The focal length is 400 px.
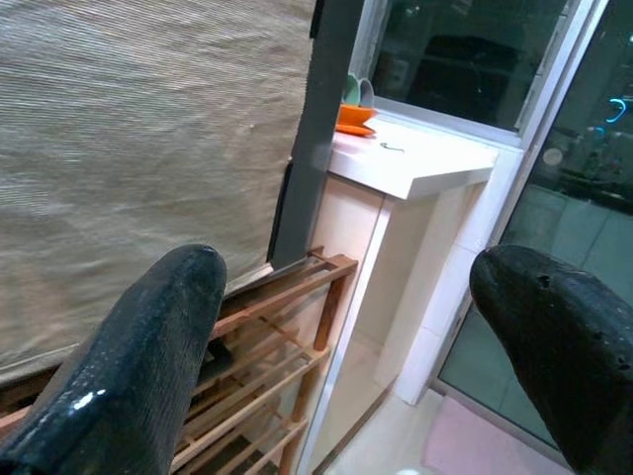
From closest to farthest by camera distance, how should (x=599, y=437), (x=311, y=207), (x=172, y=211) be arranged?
(x=599, y=437) → (x=172, y=211) → (x=311, y=207)

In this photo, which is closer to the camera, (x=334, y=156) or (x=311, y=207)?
(x=311, y=207)

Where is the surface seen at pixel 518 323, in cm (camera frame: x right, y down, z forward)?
(4.3, 1.9, 8.3)

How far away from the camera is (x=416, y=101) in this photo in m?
1.090

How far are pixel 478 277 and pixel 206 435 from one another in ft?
1.614

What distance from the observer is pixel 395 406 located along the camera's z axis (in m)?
1.180

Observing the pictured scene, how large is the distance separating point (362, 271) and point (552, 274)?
58.7 cm

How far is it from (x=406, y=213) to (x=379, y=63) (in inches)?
25.28

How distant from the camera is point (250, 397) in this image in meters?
0.615

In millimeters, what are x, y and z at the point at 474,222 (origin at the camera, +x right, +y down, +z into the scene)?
(410, -29, 1023)

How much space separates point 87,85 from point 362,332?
2.042 ft

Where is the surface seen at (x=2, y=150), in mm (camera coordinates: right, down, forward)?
(-168, -44, 213)

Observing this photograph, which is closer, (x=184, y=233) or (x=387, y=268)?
(x=184, y=233)

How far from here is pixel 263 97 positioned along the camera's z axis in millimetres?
351

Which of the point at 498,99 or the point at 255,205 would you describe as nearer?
the point at 255,205

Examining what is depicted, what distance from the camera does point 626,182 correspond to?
976 mm

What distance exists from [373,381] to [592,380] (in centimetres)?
96.2

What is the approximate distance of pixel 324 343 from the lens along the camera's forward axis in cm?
71.2

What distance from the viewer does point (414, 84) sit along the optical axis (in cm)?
108.6

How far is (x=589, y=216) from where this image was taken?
1.023m

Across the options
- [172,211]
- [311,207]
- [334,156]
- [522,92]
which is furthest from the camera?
[522,92]

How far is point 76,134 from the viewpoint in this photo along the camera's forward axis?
23.7cm

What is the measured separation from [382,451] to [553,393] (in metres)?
1.090
